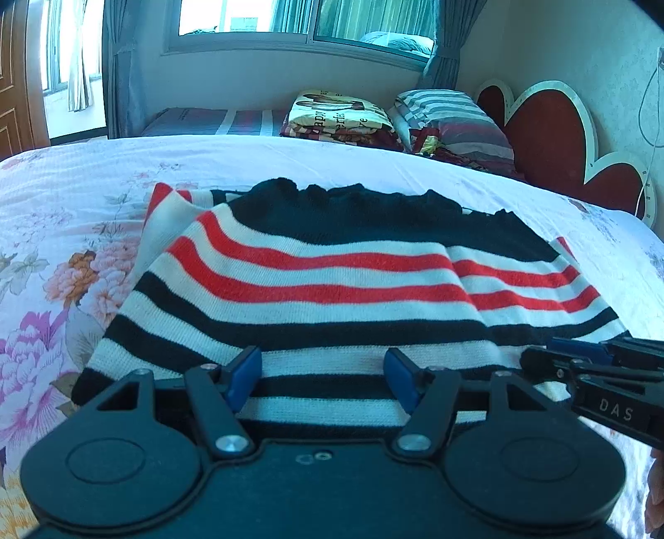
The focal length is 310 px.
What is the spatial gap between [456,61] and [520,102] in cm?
49.8

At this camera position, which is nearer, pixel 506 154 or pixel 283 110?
pixel 506 154

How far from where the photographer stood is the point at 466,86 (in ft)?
5.244

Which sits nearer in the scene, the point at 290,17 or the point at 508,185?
the point at 508,185

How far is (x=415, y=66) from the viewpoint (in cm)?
156.0

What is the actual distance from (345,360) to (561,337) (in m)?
0.203

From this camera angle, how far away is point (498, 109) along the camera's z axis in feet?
4.853

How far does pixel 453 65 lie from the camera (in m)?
1.481

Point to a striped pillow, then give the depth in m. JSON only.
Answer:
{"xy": [452, 120], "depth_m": 1.216}

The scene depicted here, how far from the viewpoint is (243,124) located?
4.448 ft

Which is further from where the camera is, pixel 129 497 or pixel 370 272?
pixel 370 272

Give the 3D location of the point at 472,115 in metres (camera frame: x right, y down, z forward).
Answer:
(0.719, -0.809, 1.222)

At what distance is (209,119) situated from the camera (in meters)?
1.389

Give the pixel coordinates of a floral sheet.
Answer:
(53, 231)

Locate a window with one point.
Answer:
[291, 21]

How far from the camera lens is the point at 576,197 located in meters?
1.039

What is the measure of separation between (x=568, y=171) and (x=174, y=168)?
1.585 m

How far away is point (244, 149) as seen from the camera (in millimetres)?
415

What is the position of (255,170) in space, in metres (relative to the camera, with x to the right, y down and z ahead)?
(-0.086, -0.140, 0.367)

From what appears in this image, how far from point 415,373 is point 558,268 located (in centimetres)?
30.2
